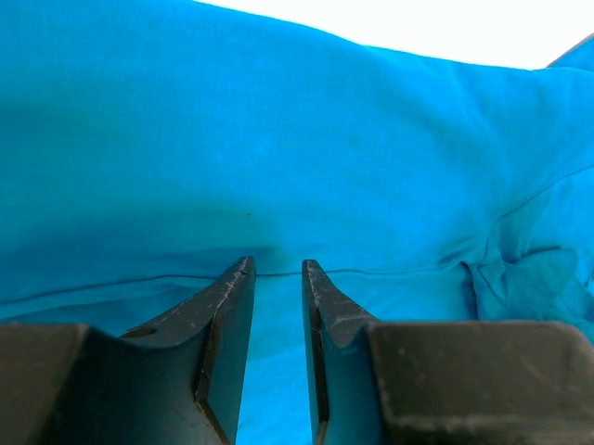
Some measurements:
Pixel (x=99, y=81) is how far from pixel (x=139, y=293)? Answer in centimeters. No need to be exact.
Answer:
8 centimeters.
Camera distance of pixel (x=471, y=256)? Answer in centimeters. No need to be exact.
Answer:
23 centimeters.
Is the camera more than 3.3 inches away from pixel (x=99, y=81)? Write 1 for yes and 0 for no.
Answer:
1
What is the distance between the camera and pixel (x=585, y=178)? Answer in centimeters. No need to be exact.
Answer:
26 centimeters.
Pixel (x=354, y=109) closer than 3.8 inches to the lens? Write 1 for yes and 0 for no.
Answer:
0
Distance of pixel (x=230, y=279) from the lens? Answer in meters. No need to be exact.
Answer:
0.12 meters.
